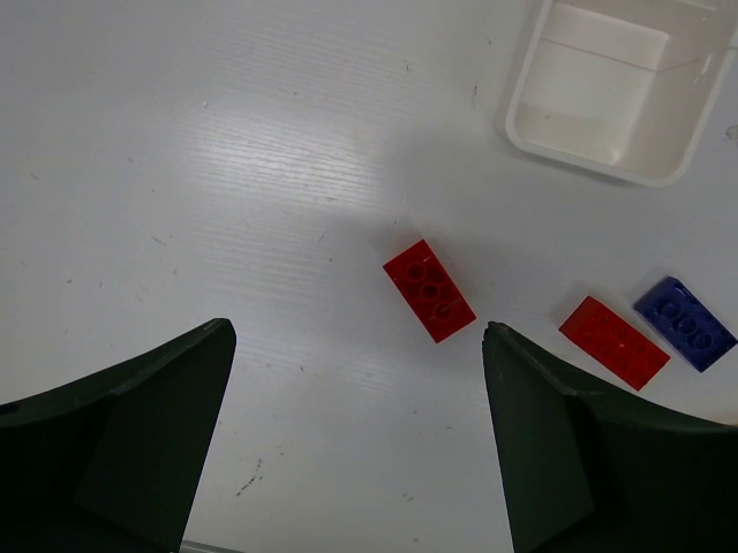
Prompt: Reading this photo left to right like a line of text, which comes first, the red lego located at (416, 271) or the dark blue brick located at (670, 308)?
Response: The red lego

Prompt: Would lifting the dark blue brick located at (670, 308) straight up in the picture leave it on the right side of the image?
Response: Yes

